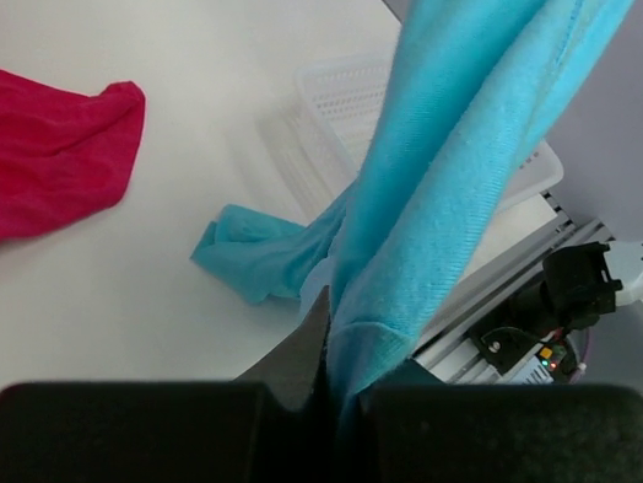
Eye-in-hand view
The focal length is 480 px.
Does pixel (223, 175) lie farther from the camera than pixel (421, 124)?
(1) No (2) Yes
2
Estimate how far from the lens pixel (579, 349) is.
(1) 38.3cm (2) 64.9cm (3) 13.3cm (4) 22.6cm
2
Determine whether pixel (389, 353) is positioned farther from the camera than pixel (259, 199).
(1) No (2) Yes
1
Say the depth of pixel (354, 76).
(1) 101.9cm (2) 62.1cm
2
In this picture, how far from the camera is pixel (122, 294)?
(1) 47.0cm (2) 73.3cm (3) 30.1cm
1
